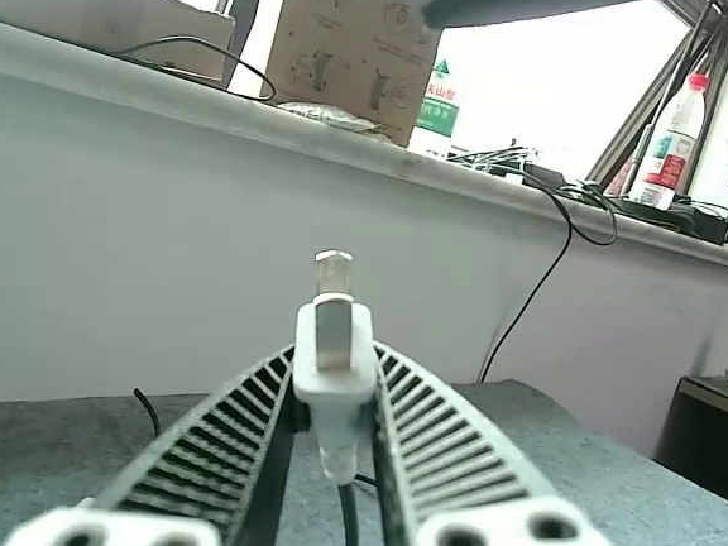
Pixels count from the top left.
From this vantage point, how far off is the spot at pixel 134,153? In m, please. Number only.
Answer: 0.428
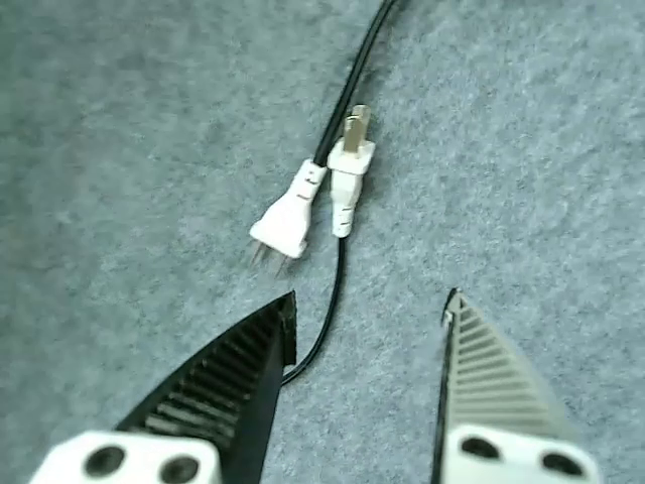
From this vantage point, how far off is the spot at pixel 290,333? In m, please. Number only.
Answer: 0.123
